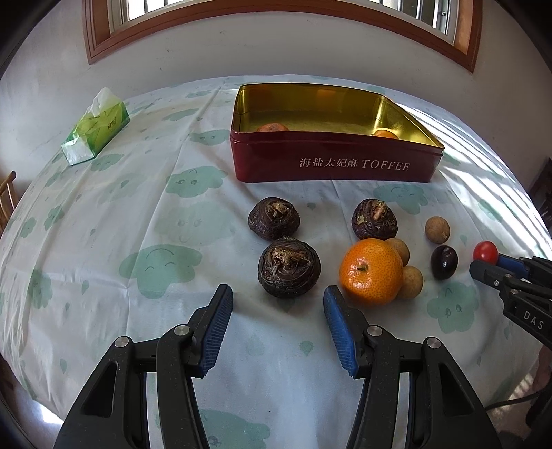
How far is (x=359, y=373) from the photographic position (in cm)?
6.0

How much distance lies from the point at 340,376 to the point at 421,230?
145mm

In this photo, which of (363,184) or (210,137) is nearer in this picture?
(363,184)

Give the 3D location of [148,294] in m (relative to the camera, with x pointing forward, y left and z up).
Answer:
(0.125, 0.091, -0.042)

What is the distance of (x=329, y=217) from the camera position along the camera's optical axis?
169 millimetres

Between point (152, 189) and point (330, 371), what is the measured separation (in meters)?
0.221

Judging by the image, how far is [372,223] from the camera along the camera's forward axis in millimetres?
144

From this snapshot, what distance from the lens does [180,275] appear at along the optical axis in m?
0.135

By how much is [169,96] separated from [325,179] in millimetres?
467

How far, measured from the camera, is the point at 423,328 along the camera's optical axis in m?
0.113

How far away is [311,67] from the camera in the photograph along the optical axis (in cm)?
53.3

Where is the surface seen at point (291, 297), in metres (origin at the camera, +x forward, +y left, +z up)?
(0.125, -0.009, -0.039)

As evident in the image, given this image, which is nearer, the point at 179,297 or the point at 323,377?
the point at 323,377

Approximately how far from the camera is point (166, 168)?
21.1 cm

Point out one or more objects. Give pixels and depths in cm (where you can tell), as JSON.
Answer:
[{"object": "open red toffee tin", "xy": [331, 162], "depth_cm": 18.2}, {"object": "dark wrinkled water chestnut", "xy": [289, 273]}, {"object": "round orange tangerine", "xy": [371, 273], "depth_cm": 10.7}]

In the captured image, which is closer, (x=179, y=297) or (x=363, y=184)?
(x=179, y=297)

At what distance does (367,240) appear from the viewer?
0.119 meters

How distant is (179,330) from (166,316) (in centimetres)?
5.7
